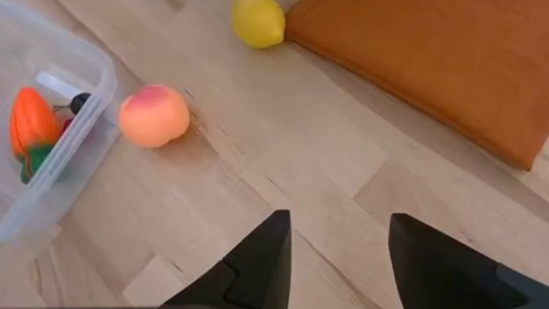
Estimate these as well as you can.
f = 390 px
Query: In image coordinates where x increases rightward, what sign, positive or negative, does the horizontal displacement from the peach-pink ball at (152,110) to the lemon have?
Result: Positive.
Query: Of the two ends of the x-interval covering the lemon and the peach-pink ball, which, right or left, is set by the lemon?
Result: Right.
